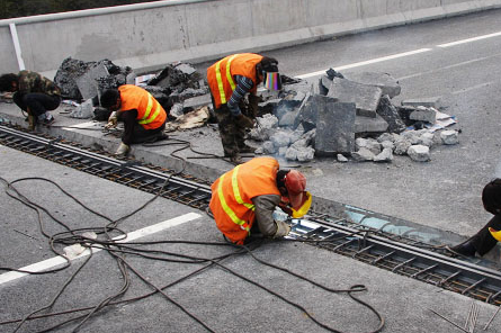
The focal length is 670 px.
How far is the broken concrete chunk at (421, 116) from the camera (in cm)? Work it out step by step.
Edges: (409, 114), (436, 118)
Actual span ≈ 36.3 cm
Span in the image = √((436 − 409)² + (118 − 114)²) = 27 px
Distance from the camera = focal length × actual span ÷ span in the image = 670 × 36.3 ÷ 27 = 900.8 cm
